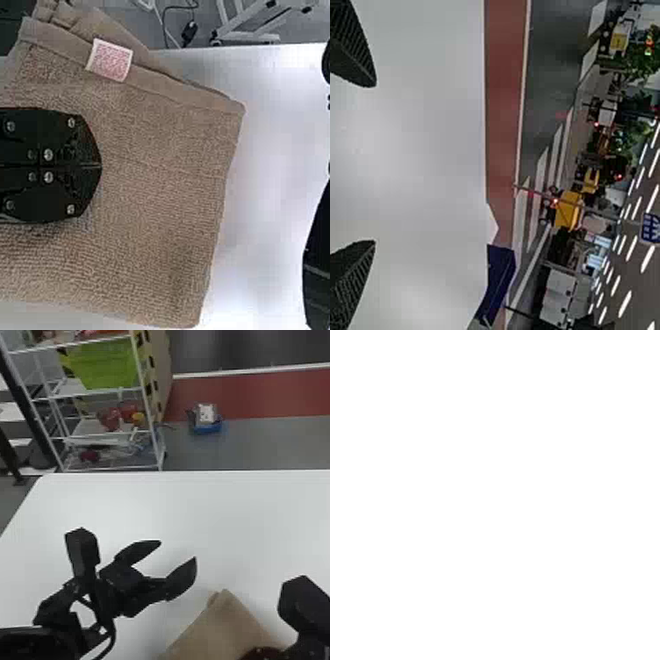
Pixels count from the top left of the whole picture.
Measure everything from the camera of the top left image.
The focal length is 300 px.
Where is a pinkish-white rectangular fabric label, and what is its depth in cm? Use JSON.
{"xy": [110, 61], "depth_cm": 22.6}
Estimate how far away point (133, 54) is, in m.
0.239
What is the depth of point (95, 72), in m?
0.224
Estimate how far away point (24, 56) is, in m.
0.204
